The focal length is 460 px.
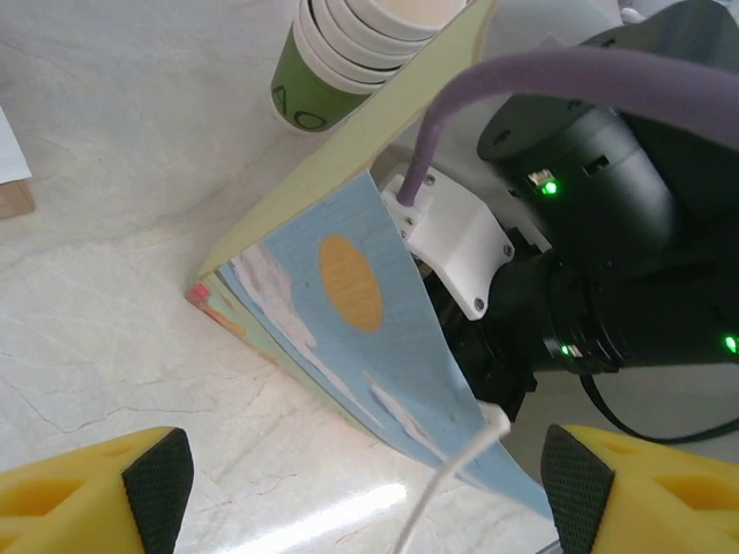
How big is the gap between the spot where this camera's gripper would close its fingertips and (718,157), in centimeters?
11.0

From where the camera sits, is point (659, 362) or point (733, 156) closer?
point (733, 156)

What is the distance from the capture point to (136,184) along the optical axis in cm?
33.2

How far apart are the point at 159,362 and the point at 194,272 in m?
0.07

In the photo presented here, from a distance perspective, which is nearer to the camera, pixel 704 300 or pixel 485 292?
pixel 704 300

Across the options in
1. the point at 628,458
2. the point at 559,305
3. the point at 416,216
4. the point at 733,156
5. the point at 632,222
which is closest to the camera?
the point at 628,458

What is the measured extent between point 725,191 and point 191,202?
0.33 metres

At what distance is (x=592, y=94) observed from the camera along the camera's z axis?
7.2cm

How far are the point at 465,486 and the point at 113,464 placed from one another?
1.349ft

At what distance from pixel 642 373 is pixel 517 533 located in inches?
11.48

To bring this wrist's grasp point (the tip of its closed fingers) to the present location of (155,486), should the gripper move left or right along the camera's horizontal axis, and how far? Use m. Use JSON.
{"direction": "left", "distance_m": 0.037}

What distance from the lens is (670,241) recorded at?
0.437 feet

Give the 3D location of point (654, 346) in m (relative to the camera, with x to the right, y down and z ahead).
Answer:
(0.105, 0.025, 0.163)

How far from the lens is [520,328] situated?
204mm

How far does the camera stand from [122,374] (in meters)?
0.31

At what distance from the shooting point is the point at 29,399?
0.927ft

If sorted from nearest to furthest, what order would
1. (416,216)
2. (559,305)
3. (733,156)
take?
(733,156) < (559,305) < (416,216)

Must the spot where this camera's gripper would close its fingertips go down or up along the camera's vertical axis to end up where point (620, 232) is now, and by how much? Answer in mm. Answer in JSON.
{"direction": "up", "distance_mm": 49}

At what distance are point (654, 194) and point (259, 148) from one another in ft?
1.04

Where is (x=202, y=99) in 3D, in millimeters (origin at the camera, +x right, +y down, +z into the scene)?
(-130, -145, 366)

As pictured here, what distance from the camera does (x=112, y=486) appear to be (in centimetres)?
6.6

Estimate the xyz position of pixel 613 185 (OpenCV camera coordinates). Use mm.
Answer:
(70, -26, 126)

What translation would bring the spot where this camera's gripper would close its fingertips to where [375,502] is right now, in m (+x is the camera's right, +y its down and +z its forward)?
(0.010, 0.154, 0.288)

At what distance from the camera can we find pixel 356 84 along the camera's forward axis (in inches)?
12.13

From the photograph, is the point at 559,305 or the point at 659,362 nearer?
the point at 659,362

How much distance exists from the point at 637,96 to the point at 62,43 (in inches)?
15.39

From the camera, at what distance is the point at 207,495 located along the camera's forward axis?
12.65 inches
